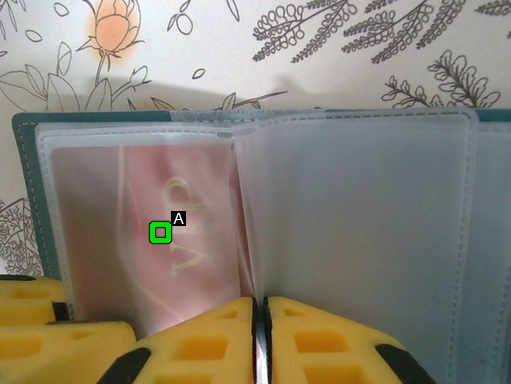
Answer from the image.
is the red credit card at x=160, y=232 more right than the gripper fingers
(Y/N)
N
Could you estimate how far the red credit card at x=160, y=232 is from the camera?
roughly 3.6 inches
